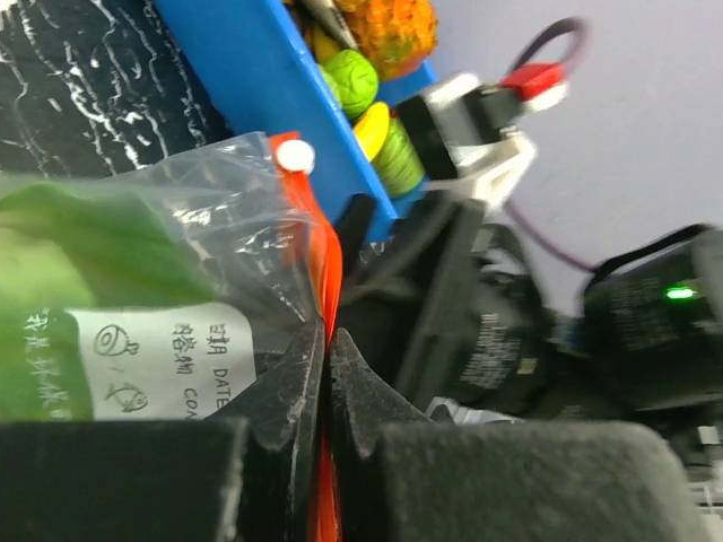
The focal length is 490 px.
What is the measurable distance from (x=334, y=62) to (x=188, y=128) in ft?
0.56

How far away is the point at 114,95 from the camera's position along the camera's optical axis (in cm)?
37.8

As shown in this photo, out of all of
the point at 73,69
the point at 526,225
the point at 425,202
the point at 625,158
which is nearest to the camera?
the point at 425,202

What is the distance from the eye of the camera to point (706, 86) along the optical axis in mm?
583

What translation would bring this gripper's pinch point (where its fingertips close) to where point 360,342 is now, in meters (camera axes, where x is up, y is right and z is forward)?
(-0.005, 0.011, 0.024)

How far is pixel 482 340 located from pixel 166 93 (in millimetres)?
367

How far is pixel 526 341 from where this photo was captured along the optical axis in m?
0.21

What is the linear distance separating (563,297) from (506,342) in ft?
1.89

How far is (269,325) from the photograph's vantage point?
0.523 ft

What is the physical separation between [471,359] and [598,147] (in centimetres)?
55.5

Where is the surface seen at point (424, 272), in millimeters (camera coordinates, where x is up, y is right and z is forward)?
(-1, 21, 167)

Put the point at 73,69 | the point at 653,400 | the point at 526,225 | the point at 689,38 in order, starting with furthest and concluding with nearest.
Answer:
the point at 526,225 → the point at 689,38 → the point at 73,69 → the point at 653,400

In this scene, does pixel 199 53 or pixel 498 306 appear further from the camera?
pixel 199 53

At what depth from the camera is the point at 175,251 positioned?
17.0cm

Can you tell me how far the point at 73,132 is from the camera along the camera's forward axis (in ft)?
1.11

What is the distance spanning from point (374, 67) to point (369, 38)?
0.099 feet

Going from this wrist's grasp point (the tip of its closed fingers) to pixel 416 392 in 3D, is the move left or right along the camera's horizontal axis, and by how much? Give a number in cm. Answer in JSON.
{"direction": "right", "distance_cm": 2.9}

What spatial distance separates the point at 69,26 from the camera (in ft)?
1.19

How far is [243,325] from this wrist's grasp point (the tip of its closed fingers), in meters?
0.03

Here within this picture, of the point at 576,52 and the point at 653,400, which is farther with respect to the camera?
the point at 576,52

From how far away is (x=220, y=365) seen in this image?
0.16 meters

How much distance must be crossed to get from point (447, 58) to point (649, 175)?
304 millimetres

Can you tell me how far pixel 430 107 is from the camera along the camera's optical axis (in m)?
0.21

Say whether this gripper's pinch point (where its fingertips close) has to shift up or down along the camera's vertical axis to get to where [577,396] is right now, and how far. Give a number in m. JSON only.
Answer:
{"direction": "down", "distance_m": 0.035}

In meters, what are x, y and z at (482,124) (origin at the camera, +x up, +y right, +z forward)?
(0.060, 0.050, 0.205)

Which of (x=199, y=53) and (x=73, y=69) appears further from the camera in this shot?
(x=199, y=53)

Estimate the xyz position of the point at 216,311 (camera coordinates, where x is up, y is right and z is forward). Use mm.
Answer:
(-13, -49, 160)
